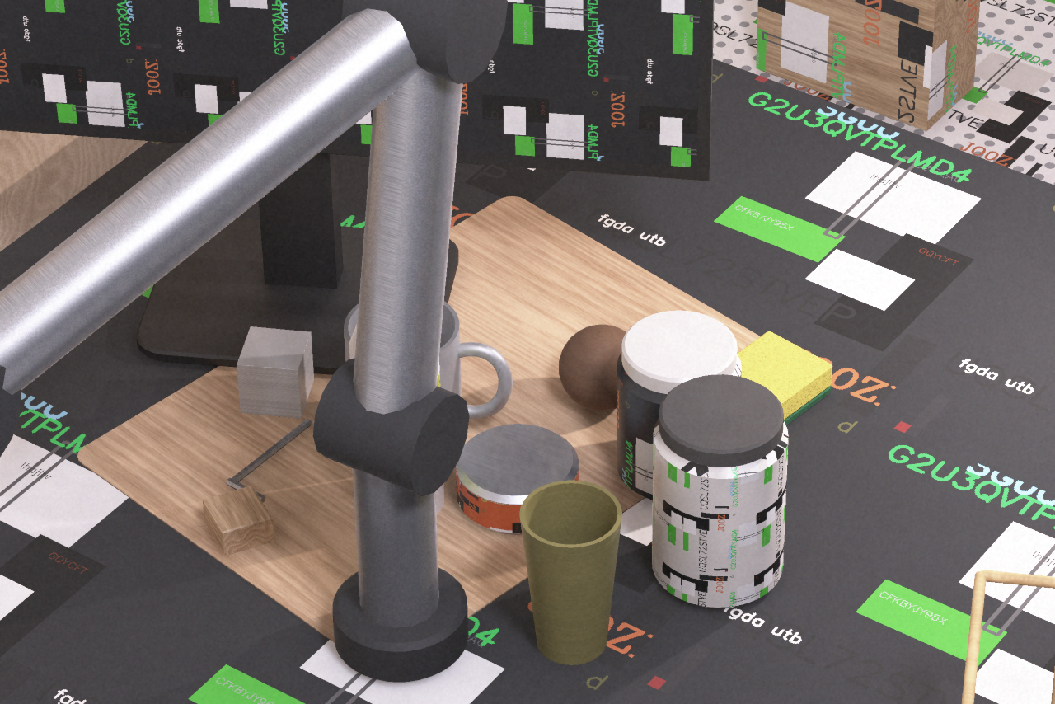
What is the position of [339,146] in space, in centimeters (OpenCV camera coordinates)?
(-13.5, -14.7, 260.1)

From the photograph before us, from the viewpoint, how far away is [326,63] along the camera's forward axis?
2120 millimetres

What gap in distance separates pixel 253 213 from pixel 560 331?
0.280 meters

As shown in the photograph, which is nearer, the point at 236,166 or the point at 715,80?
the point at 236,166

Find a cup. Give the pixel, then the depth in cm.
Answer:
(571, 566), 232.5 cm

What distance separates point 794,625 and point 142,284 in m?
0.555

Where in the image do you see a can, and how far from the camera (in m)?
(509, 472), 2.488 m

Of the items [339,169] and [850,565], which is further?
[339,169]

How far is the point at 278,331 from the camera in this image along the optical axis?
259.9 centimetres

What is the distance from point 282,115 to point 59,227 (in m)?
0.701

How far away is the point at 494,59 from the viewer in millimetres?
2535

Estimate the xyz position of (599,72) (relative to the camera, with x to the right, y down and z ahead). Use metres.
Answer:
(0.050, -0.194, 2.529)

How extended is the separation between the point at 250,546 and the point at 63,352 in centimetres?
41.4

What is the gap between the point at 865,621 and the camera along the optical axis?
241.9cm

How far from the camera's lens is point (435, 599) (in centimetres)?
237.4

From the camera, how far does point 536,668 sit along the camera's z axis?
7.834ft

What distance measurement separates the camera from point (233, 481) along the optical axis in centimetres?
253.1

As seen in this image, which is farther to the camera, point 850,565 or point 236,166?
point 850,565

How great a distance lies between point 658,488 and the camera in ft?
7.855
